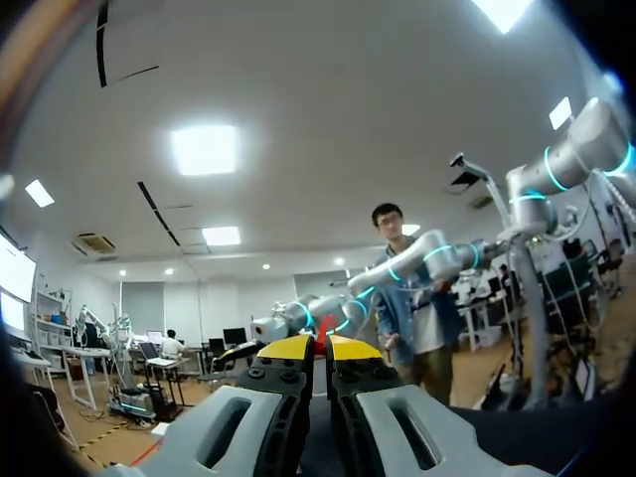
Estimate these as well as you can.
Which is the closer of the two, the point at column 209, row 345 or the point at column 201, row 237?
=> the point at column 201, row 237
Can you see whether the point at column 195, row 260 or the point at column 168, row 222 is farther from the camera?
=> the point at column 195, row 260
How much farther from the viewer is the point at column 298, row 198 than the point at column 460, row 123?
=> approx. 1.08 m
